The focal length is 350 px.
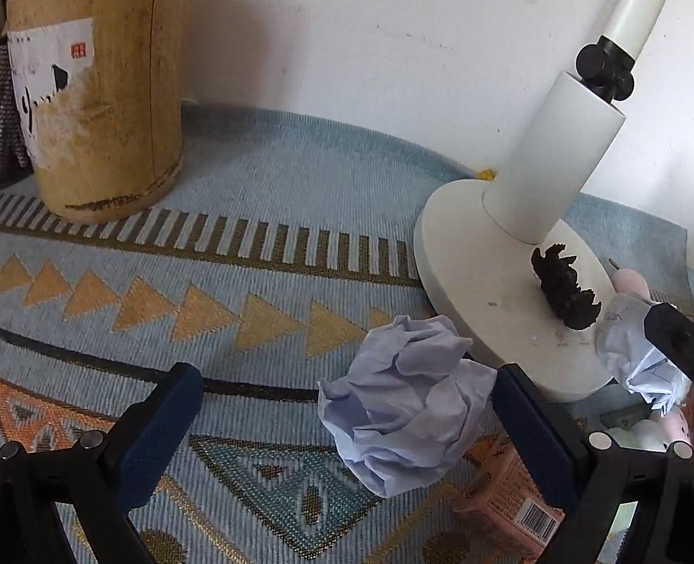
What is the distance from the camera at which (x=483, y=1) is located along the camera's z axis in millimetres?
143

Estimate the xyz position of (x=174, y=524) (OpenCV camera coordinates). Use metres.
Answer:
(-0.053, 0.076, 0.079)

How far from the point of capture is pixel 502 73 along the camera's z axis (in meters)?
0.180

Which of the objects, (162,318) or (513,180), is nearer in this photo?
(162,318)

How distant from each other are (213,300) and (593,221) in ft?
1.042

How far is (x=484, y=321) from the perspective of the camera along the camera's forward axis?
0.144 meters

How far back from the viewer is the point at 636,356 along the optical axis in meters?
0.117

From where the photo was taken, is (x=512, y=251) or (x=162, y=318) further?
(x=512, y=251)

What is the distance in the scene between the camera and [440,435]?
0.293 ft

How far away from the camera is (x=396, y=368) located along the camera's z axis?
0.319ft

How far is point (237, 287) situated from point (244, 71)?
139 mm

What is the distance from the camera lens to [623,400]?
0.153 meters

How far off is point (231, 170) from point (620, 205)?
14.10 inches

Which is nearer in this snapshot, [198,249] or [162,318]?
[162,318]

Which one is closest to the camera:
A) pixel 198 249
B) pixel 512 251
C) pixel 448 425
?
pixel 448 425

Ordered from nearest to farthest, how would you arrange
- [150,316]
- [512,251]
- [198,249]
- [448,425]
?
1. [448,425]
2. [150,316]
3. [198,249]
4. [512,251]

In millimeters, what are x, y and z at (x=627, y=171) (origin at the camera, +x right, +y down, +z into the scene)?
(270, -102, 240)

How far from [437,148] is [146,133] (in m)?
0.186

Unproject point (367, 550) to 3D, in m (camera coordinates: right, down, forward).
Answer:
(0.007, 0.090, 0.090)

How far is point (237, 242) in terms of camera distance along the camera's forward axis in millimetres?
155

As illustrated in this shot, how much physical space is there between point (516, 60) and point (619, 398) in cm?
22.1

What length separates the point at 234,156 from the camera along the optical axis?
193 mm

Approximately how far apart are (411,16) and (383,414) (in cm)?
20.1
